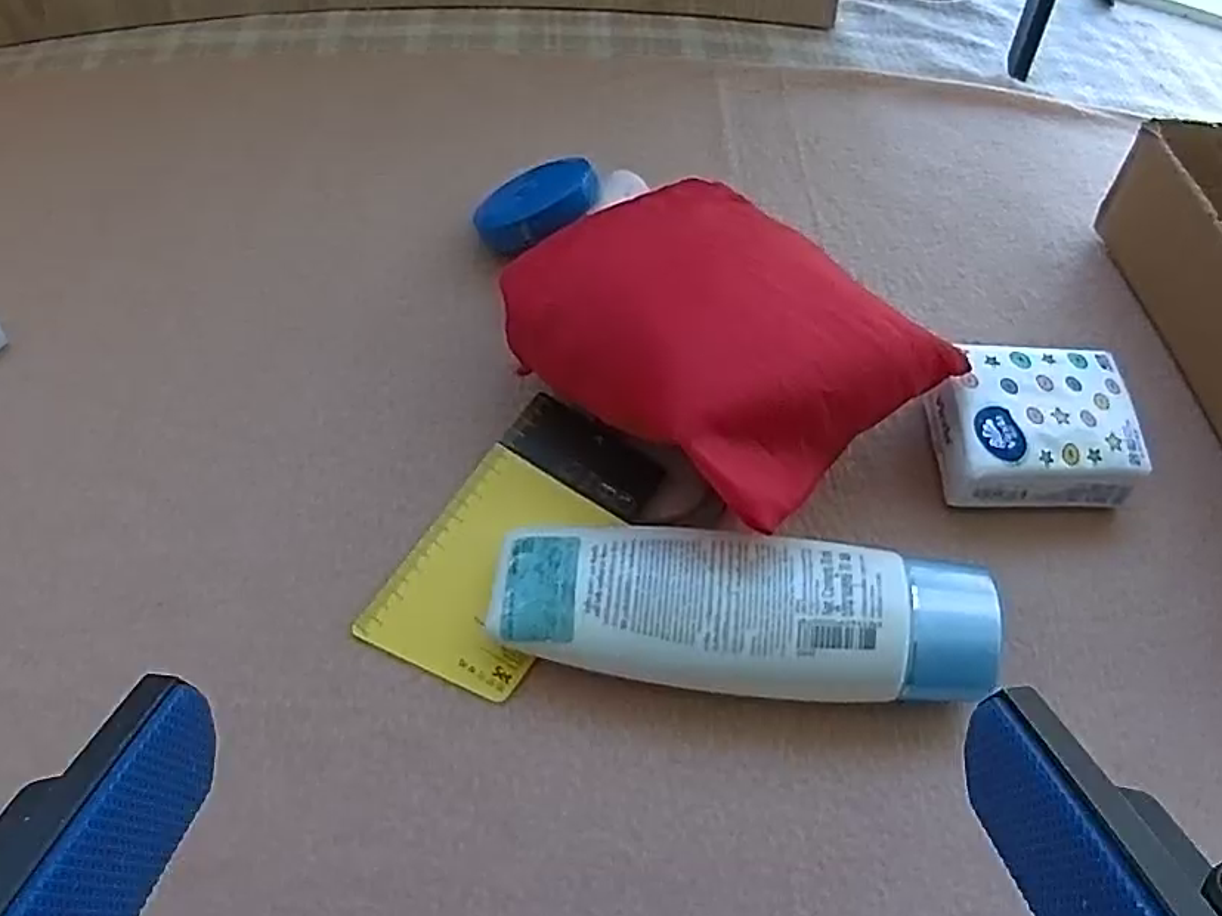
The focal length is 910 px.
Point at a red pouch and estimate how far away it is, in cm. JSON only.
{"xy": [689, 319], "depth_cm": 26.1}
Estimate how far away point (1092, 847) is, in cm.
7.3
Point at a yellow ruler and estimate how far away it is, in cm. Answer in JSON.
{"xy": [426, 612], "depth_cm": 26.1}
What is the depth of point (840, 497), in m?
0.29
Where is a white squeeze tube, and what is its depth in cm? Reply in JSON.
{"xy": [730, 612], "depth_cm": 23.8}
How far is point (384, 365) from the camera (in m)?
0.32
